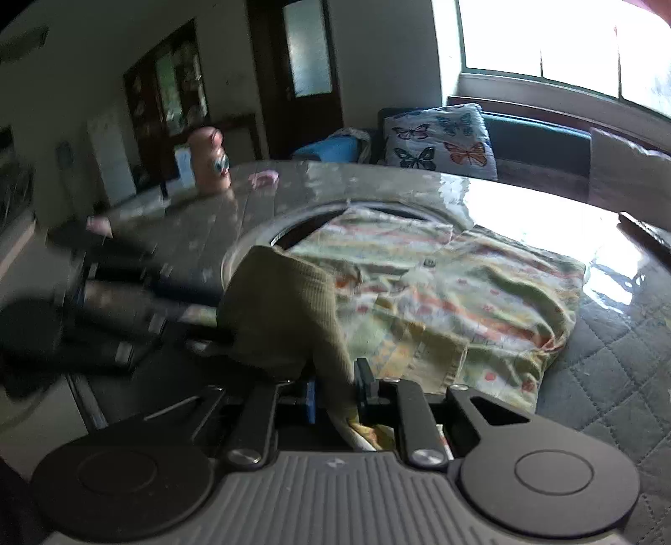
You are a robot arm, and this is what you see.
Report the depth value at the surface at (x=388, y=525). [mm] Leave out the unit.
39
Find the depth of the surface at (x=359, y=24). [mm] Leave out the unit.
1583
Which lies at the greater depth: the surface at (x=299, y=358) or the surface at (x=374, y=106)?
surface at (x=374, y=106)
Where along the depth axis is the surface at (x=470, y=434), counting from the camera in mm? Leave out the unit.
64
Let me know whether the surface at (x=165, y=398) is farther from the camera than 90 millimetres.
yes
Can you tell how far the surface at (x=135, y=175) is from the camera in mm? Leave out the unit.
3927
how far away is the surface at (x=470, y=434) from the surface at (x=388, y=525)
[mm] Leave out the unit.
35
